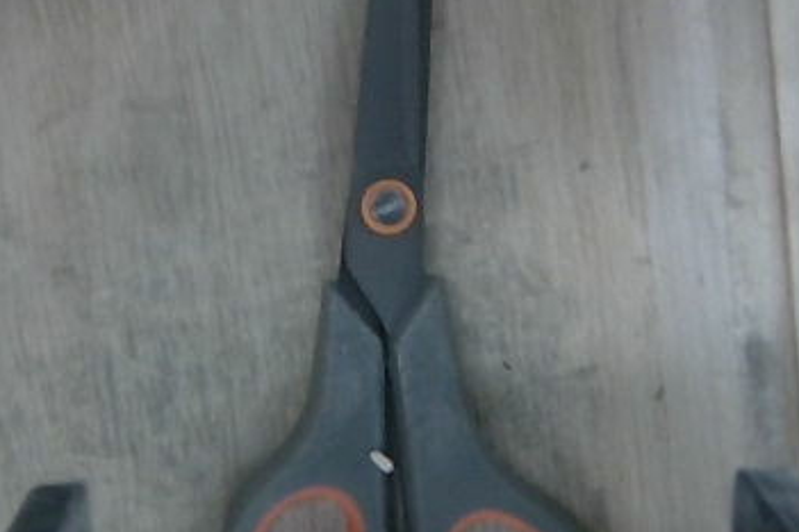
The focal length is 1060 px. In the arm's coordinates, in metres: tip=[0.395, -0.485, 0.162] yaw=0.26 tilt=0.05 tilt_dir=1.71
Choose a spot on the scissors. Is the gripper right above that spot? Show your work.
Scissors: pixel (383, 446)
Spot straight below the gripper: (390, 418)
Offset right in the picture ~ -0.002 m
Offset up in the picture ~ -0.006 m
Picture right, in the arm's axes = (cos(yaw), sin(yaw)) = (cos(0.26), sin(0.26)) = (0.966, 0.257)
Picture up, in the arm's axes = (-sin(yaw), cos(yaw)) = (-0.257, 0.966)
Move = offset right * picture right + offset up * picture up = -0.002 * (0.966, 0.257) + (-0.006) * (-0.257, 0.966) = (0.000, -0.006) m
New position = tip + move = (0.395, -0.485) + (0.000, -0.006) = (0.395, -0.491) m
Length of the move = sqrt(0.000**2 + (-0.006)**2) = 0.006 m
Lined up (within 0.02 m)? 0.006 < 0.02, so yes
